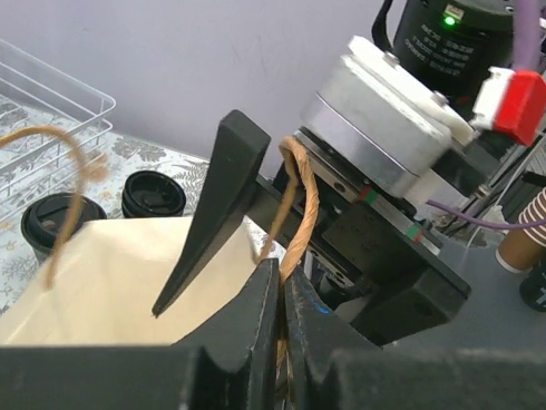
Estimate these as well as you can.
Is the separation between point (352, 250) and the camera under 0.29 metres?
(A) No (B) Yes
B
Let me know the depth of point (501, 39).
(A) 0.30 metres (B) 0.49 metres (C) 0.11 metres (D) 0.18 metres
D
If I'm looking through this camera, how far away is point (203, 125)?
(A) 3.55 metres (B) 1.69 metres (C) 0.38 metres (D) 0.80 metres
D
